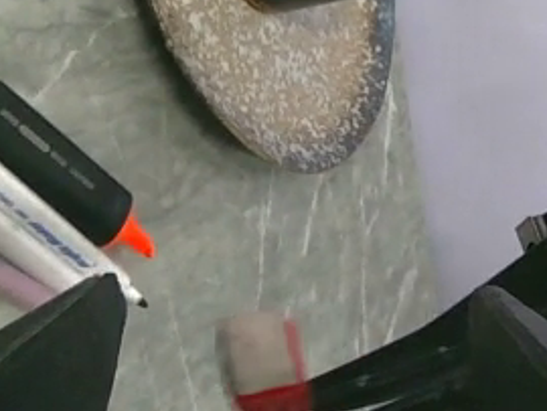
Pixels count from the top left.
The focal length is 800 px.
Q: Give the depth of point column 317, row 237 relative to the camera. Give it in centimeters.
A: about 48.9 centimeters
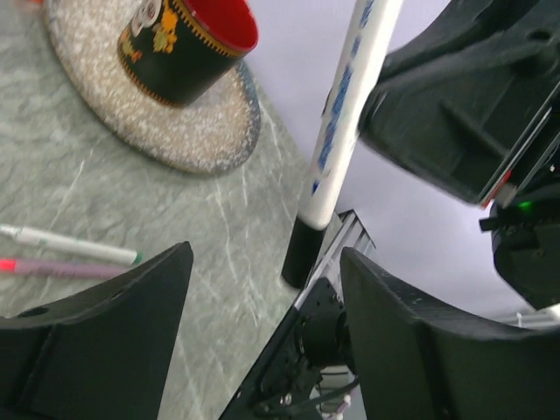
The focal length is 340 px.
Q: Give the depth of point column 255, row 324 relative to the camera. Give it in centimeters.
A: about 39.1 centimeters
